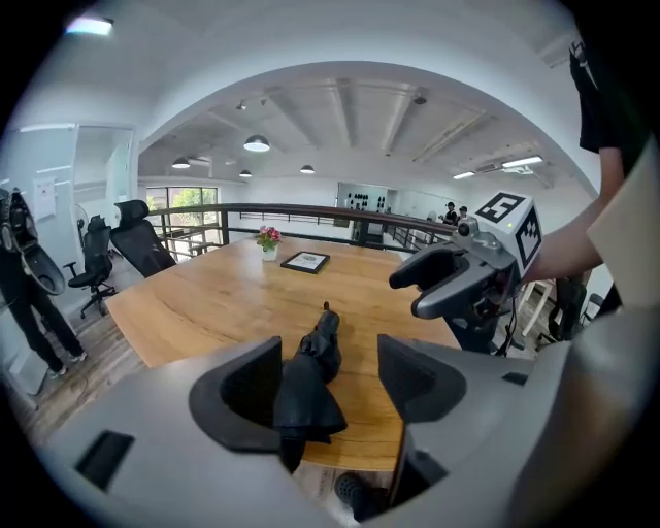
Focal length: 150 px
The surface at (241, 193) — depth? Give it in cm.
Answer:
557.9 centimeters.
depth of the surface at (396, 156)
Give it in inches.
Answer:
191.0 inches.
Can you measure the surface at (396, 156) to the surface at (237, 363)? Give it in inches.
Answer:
263.1 inches.
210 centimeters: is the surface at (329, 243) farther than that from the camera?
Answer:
No.
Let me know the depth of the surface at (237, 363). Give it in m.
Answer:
0.056 meters.
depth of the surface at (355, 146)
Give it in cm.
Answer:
489.1 centimeters.
